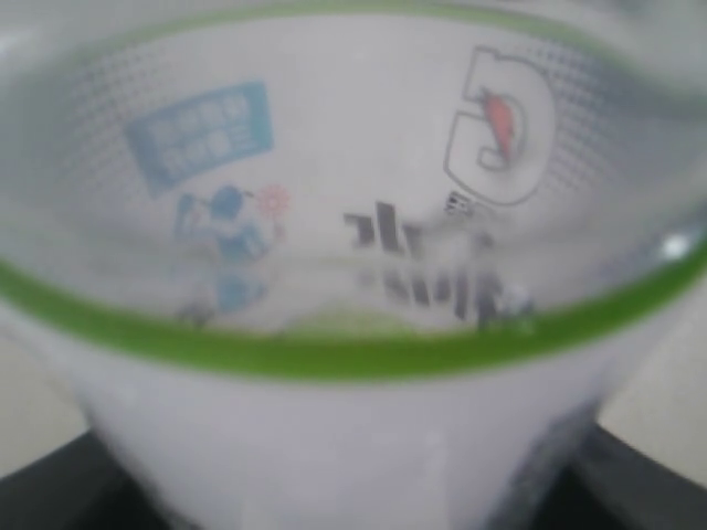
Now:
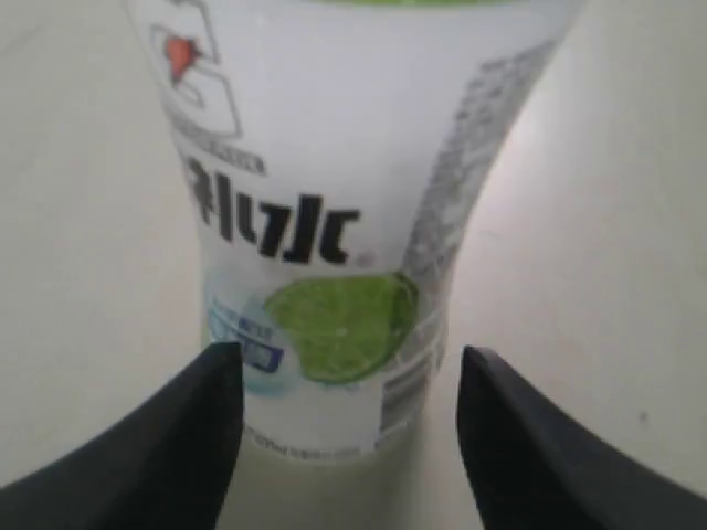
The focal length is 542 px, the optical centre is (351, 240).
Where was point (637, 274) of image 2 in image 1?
out of view
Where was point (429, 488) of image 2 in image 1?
out of view
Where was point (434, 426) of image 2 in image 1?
out of view
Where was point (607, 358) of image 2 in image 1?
out of view
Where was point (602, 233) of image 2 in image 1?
out of view
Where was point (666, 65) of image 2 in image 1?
out of view
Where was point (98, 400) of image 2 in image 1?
out of view
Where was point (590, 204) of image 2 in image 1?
out of view
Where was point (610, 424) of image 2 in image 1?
out of view
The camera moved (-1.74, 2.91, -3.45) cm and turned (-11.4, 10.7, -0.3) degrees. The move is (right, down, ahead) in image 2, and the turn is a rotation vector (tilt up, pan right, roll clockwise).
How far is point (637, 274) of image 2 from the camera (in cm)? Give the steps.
Same point in image 1: out of view, so can't triangulate
Depth: about 21.8 cm
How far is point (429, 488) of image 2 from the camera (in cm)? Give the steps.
Same point in image 1: out of view, so can't triangulate
Depth: about 16.1 cm
